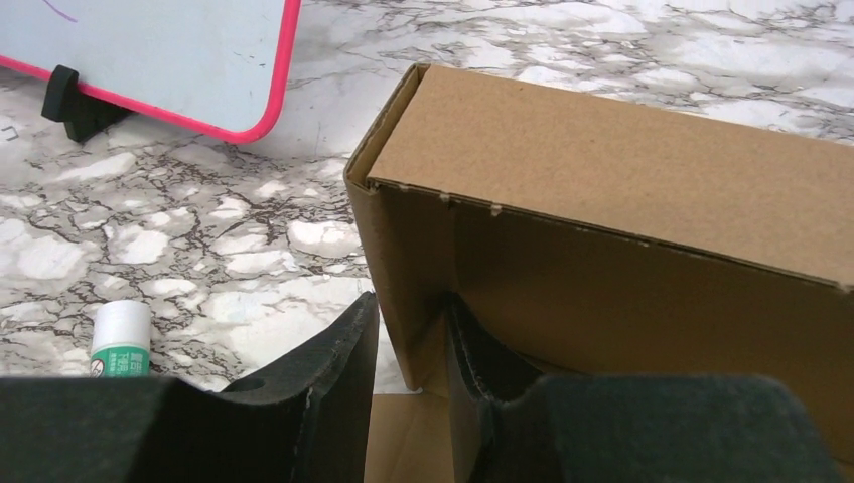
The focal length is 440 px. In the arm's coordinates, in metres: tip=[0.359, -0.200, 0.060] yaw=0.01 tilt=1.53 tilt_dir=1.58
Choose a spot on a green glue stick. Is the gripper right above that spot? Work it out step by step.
Green glue stick: pixel (123, 317)
Going straight down, the gripper lands at: (409, 301)
Error right in the image ~ -0.118 m
Error up in the image ~ 0.009 m (as if seen from straight overhead; perspective puts the point's pixel below the landing spot)
Image right, in the arm's axes = (cos(yaw), sin(yaw)) = (cos(0.01), sin(0.01)) = (1.000, 0.010)
Image up, in the arm's axes = (-sin(yaw), cos(yaw)) = (-0.010, 1.000)
Move = error right * image right + error up * image up = -0.118 * (1.000, 0.010) + 0.009 * (-0.010, 1.000) = (-0.118, 0.008) m
Target = tip + move = (0.359, -0.200) + (-0.118, 0.008) = (0.241, -0.192) m
Length of the move = sqrt((-0.118)**2 + 0.008**2) = 0.118 m
Lined up (within 0.02 m)? 0.118 >= 0.02, so no
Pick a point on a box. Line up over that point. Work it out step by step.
Box: pixel (632, 228)
Going straight down, the gripper lands at: (409, 301)
Error right in the image ~ 0.041 m
Error up in the image ~ -0.027 m (as if seen from straight overhead; perspective puts the point's pixel above the landing spot)
Image right, in the arm's axes = (cos(yaw), sin(yaw)) = (cos(0.01), sin(0.01)) = (1.000, 0.010)
Image up, in the arm's axes = (-sin(yaw), cos(yaw)) = (-0.010, 1.000)
Move = error right * image right + error up * image up = 0.041 * (1.000, 0.010) + (-0.027) * (-0.010, 1.000) = (0.041, -0.027) m
Target = tip + move = (0.359, -0.200) + (0.041, -0.027) = (0.400, -0.227) m
Length of the move = sqrt(0.041**2 + (-0.027)**2) = 0.049 m
Lined up already (within 0.02 m)? 0.049 >= 0.02, so no
